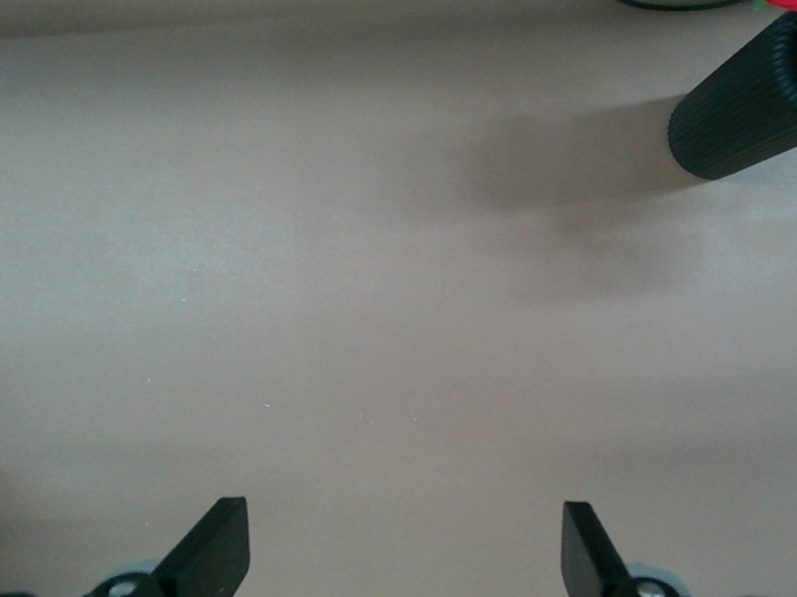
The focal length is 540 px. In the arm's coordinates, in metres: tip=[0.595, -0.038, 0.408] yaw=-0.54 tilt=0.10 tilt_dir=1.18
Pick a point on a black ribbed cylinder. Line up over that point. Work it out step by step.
Black ribbed cylinder: at (765, 102)
Spot straight below the gripper: (438, 370)
Error right in the picture ≈ 0.254 m
Error up in the picture ≈ 0.215 m
Picture right, in the arm's axes = (cos(yaw), sin(yaw)) = (cos(-0.54), sin(-0.54)) = (0.858, -0.514)
Picture up, in the arm's axes = (-sin(yaw), cos(yaw)) = (0.514, 0.858)
Move = error right × picture right + error up × picture up = 0.254 × (0.858, -0.514) + 0.215 × (0.514, 0.858) = (0.328, 0.054) m
Target = tip + move = (0.595, -0.038) + (0.328, 0.054) = (0.923, 0.016) m
Length of the move = √(0.328² + 0.054²) = 0.332 m
Lined up to begin with (within 0.02 m)? 0.332 ≥ 0.02, so no
